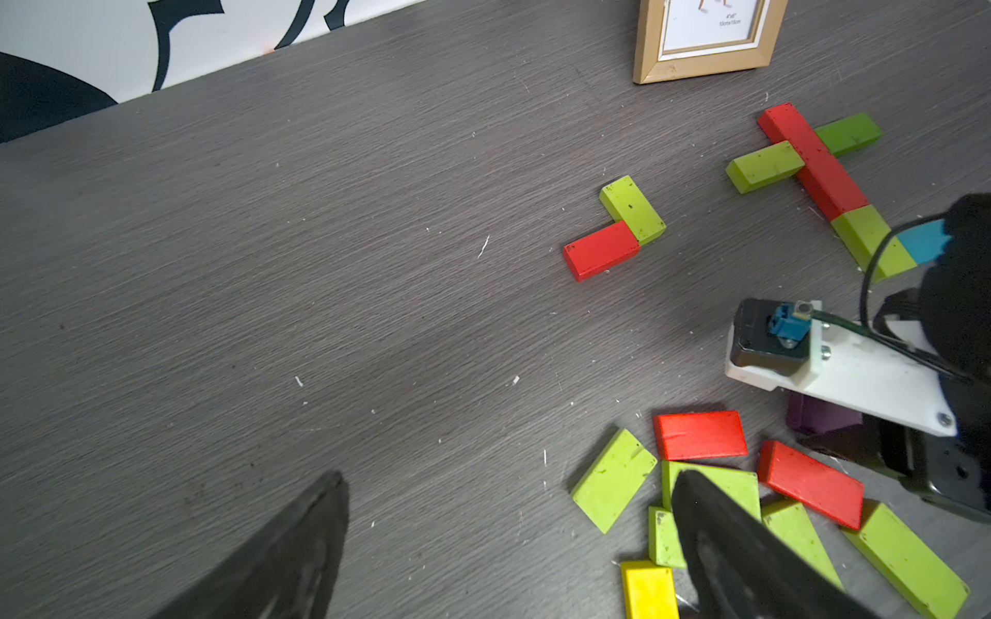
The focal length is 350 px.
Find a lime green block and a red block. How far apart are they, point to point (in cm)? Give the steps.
Lime green block: pixel (604, 493), depth ≈ 23.5 cm
Red block: pixel (800, 478), depth ≈ 23.5 cm
Difference in the image plane ≈ 13.4 cm
Depth difference = 23.5 - 23.5 = 0.0 cm
Total distance = √(difference in the image plane² + depth difference²) = √(13.4² + 0.0²) = 13.4 cm
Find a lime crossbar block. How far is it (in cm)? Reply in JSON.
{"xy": [738, 482], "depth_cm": 23.5}
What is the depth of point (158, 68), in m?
0.409
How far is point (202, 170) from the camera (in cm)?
36.2
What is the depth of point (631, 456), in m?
0.242
